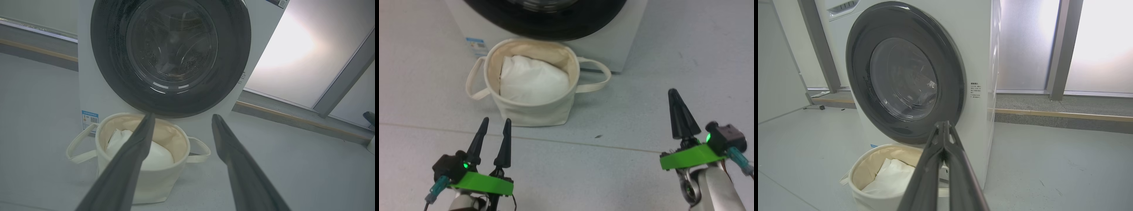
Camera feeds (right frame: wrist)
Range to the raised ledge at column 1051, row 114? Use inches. approx. 39.2 in
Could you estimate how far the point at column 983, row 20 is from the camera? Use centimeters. approx. 36.6 cm
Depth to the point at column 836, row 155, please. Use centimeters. approx. 96.0 cm
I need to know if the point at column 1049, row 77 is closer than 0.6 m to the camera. no
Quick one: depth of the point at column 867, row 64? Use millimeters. approx. 566 mm
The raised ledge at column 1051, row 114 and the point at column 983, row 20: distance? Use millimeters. approx. 942 mm
